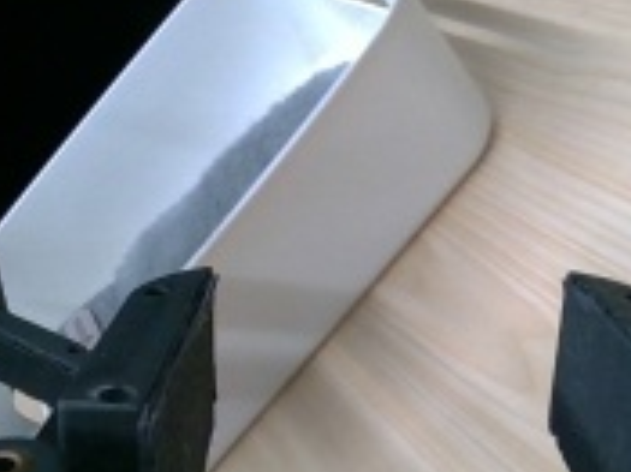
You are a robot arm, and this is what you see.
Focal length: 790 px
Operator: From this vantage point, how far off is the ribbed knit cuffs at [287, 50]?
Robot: I can't find the ribbed knit cuffs in this picture.
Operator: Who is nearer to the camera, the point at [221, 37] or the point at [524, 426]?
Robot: The closer one is the point at [524, 426].
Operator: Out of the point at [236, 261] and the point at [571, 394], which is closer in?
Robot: The point at [571, 394] is closer to the camera.
